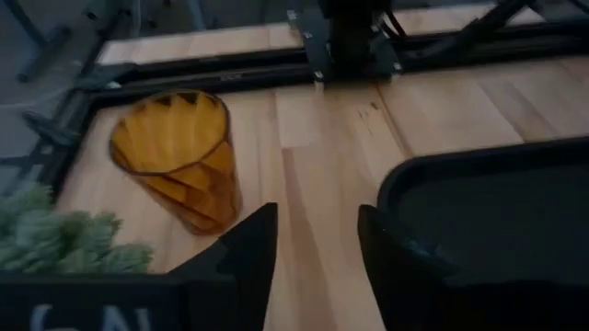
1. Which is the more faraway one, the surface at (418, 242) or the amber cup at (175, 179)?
The amber cup at (175, 179).
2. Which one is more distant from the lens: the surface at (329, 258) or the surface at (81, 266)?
The surface at (329, 258).
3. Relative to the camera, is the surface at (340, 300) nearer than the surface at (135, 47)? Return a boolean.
True
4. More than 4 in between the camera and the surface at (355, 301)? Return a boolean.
True
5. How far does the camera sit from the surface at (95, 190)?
12.5 in.
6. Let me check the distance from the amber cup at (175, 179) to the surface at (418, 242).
6.5 in.
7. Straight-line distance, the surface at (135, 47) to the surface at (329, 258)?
18.7 in.
